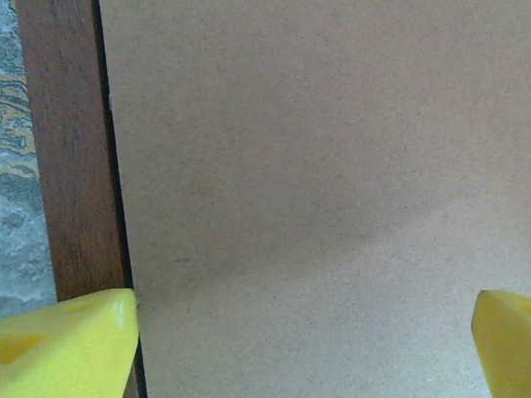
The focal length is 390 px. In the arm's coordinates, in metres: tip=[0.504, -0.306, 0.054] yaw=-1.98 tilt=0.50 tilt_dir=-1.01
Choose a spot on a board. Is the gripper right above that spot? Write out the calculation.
Board: pixel (326, 126)
Going straight down, the gripper lands at: (280, 277)
Error right in the image ~ 0.014 m
Error up in the image ~ 0.045 m
Image right, in the arm's axes = (cos(yaw), sin(yaw)) = (cos(-1.98), sin(-1.98)) = (-0.398, -0.917)
Image up, in the arm's axes = (-sin(yaw), cos(yaw)) = (0.917, -0.398)
Move = error right * image right + error up * image up = 0.014 * (-0.398, -0.917) + 0.045 * (0.917, -0.398) = (0.036, -0.031) m
Target = tip + move = (0.504, -0.306) + (0.036, -0.031) = (0.540, -0.337) m
Distance to move = sqrt(0.036**2 + (-0.031)**2) = 0.048 m
Lined up (within 0.02 m)? 0.048 >= 0.02, so no
